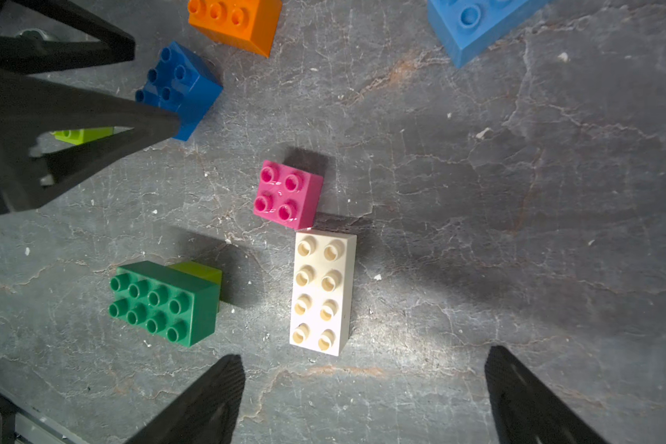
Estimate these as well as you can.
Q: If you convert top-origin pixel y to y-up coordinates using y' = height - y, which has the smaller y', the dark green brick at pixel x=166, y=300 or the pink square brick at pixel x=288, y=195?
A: the dark green brick
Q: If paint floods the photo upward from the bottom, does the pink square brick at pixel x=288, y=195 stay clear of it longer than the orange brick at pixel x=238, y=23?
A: no
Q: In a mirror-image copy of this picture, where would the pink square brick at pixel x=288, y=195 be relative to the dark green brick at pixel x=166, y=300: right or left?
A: left
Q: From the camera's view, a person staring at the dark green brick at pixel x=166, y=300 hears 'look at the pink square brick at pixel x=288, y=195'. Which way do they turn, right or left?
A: right
